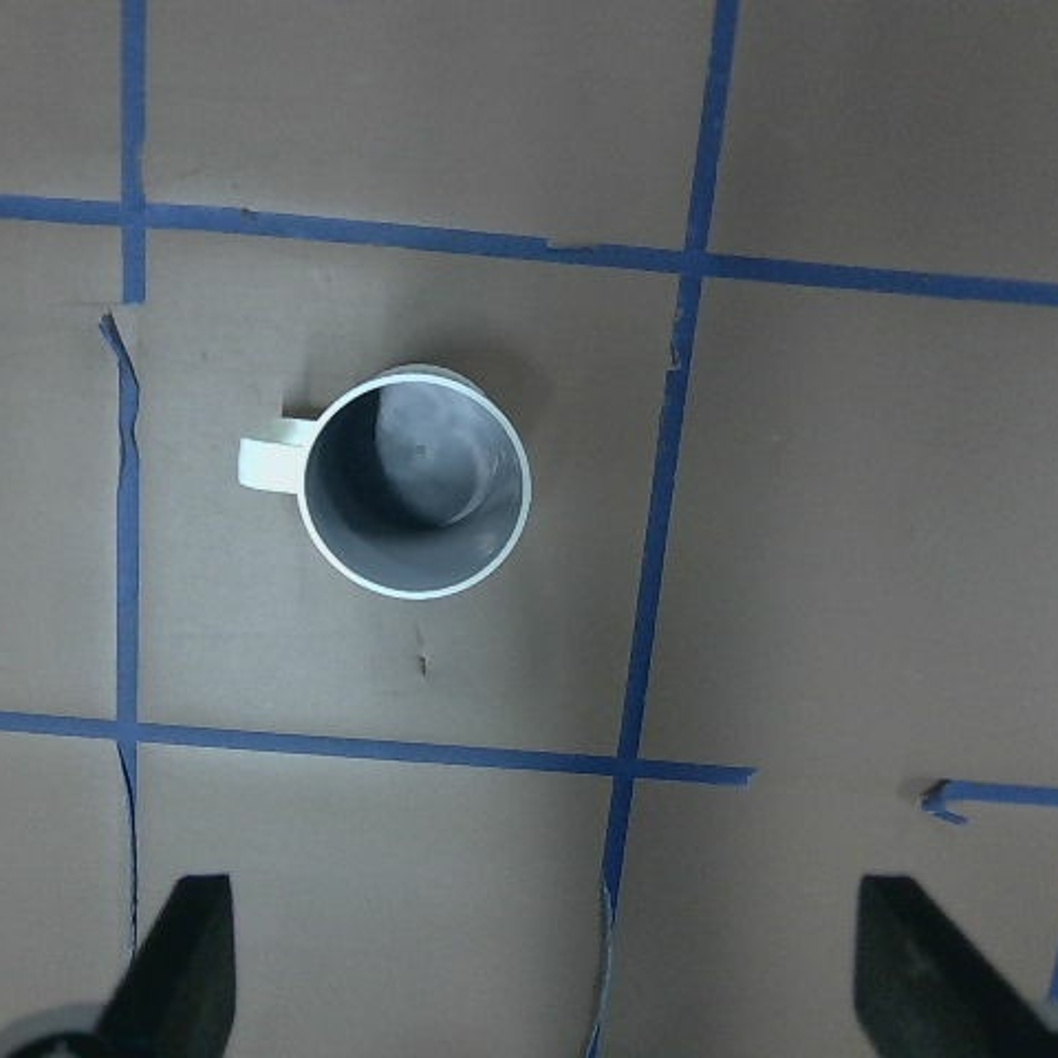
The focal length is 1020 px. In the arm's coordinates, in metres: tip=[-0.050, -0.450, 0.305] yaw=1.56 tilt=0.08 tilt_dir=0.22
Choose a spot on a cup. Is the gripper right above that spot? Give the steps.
Cup: at (411, 474)
Spot straight below the gripper: (485, 579)
Offset right in the picture ≈ -0.029 m
Offset up in the picture ≈ 0.027 m
Picture right, in the arm's axes = (cos(yaw), sin(yaw)) = (cos(1.56), sin(1.56)) = (0.011, 1.000)
Picture up, in the arm's axes = (-sin(yaw), cos(yaw)) = (-1.000, 0.011)
Move = offset right × picture right + offset up × picture up = -0.029 × (0.011, 1.000) + 0.027 × (-1.000, 0.011) = (-0.027, -0.029) m
Goal = tip + move = (-0.050, -0.450) + (-0.027, -0.029) = (-0.077, -0.479) m
Length of the move = √((-0.027)² + (-0.029)²) = 0.040 m
Lined up (within 0.02 m)? 0.040 ≥ 0.02, so no
